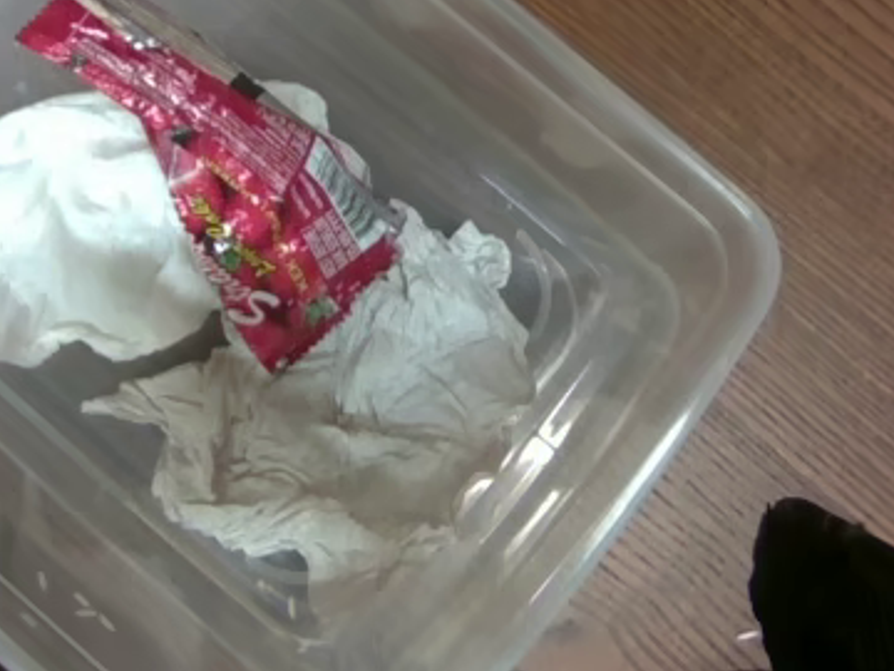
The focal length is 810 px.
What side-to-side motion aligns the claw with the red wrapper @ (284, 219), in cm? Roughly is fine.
3 to the left
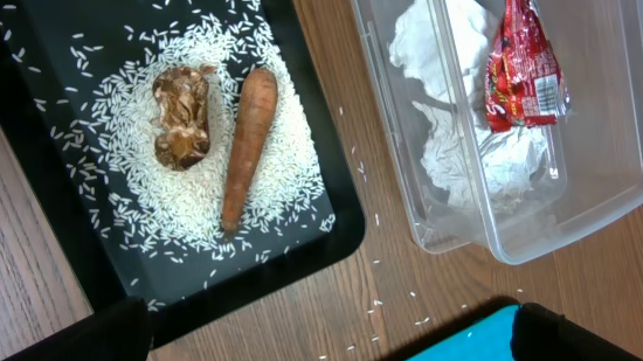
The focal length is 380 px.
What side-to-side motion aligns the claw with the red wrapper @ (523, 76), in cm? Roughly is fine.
17 to the right
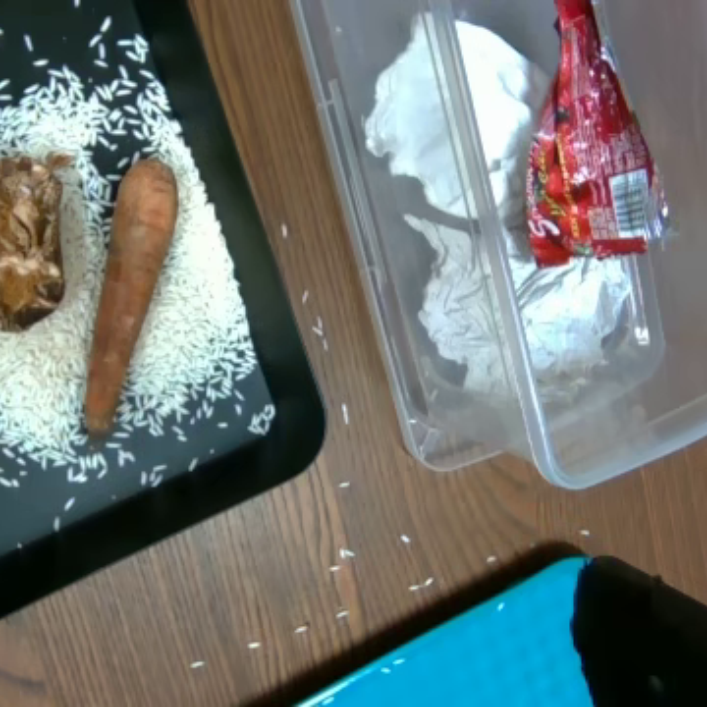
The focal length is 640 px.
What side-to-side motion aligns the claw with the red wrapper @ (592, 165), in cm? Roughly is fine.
17 to the right
